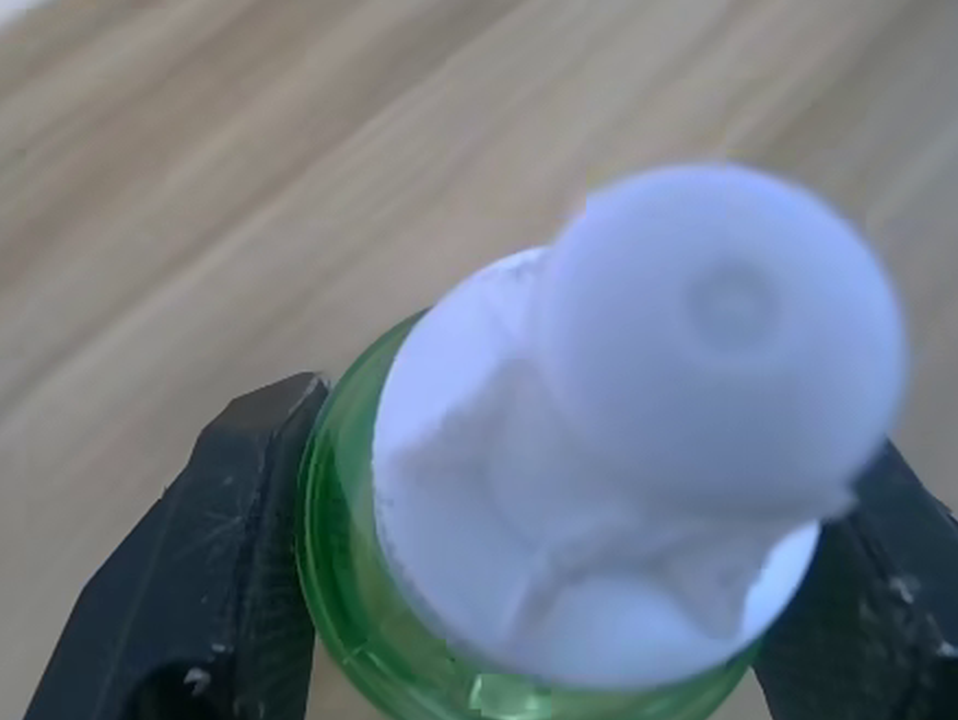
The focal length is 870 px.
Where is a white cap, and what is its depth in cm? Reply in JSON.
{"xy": [696, 401], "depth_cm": 5.3}
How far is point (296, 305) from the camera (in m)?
0.171
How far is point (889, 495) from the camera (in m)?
0.070
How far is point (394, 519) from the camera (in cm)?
6.3
